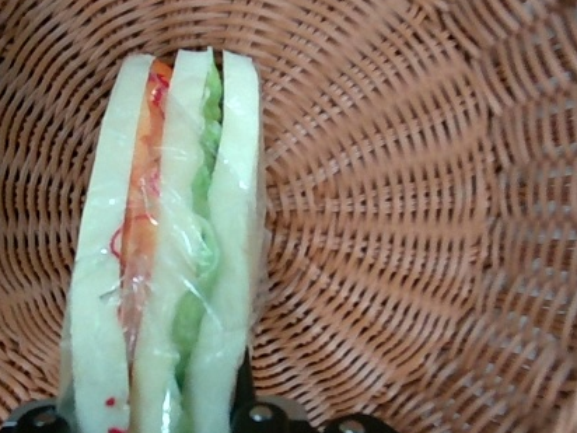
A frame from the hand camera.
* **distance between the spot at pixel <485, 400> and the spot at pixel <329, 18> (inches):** 6.0
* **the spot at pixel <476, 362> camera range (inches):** 8.6
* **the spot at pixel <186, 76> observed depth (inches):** 6.3
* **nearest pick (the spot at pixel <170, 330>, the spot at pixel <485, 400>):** spot at pixel <170, 330>
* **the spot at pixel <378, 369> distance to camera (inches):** 9.0
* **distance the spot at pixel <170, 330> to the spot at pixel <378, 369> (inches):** 4.9
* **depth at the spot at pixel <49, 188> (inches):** 8.4
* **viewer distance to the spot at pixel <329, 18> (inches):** 7.9
